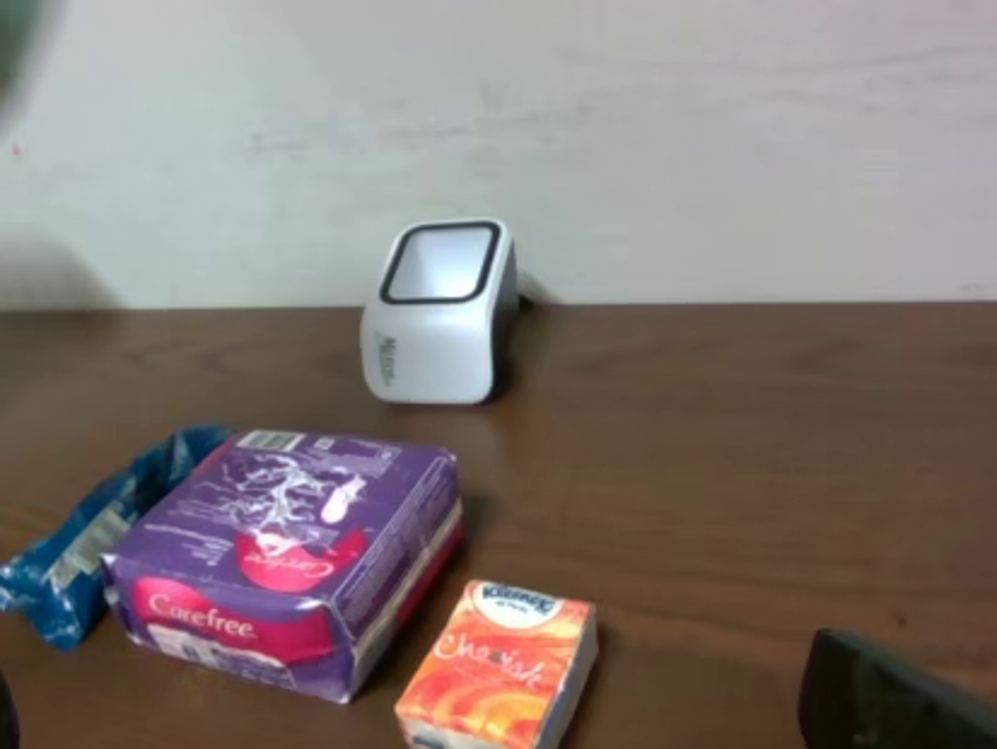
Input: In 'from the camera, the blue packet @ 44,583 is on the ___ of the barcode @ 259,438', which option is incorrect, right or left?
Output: Right
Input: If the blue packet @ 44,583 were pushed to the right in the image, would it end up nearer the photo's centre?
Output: Yes
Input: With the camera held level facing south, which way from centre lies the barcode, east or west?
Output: East
